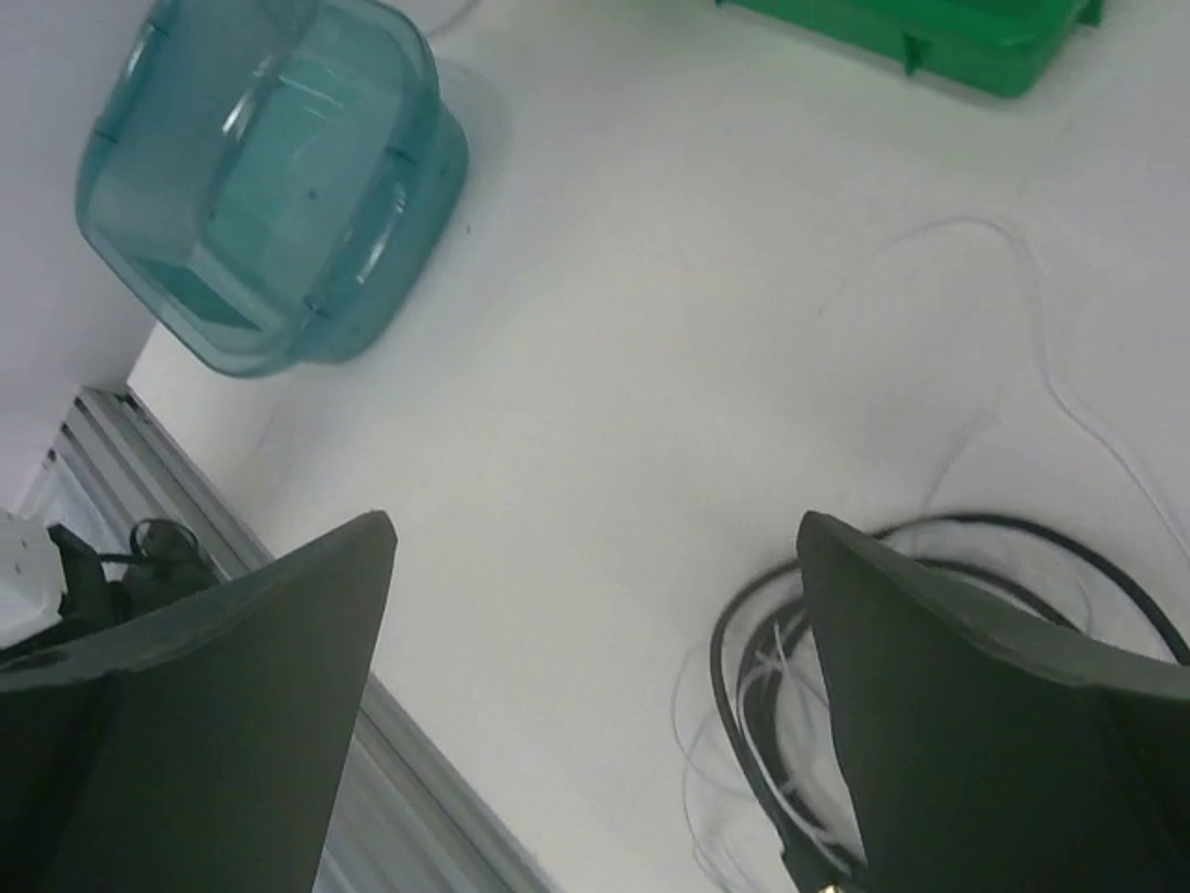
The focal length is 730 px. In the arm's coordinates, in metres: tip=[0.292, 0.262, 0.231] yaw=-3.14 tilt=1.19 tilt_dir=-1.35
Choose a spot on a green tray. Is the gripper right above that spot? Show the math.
Green tray: at (990, 45)
Spot straight below the gripper: (819, 597)
Gap right in the picture ~ 0.097 m
Gap up in the picture ~ 0.211 m
Picture right, in the arm's axes = (cos(yaw), sin(yaw)) = (cos(-3.14), sin(-3.14)) = (-1.000, -0.002)
Picture up, in the arm's axes = (-sin(yaw), cos(yaw)) = (0.002, -1.000)
Move = gap right * picture right + gap up * picture up = 0.097 * (-1.000, -0.002) + 0.211 * (0.002, -1.000) = (-0.097, -0.211) m
Goal = tip + move = (0.292, 0.262) + (-0.097, -0.211) = (0.195, 0.051) m
Distance to move = sqrt((-0.097)**2 + (-0.211)**2) = 0.232 m
Lined up (within 0.02 m)? 0.232 >= 0.02, so no
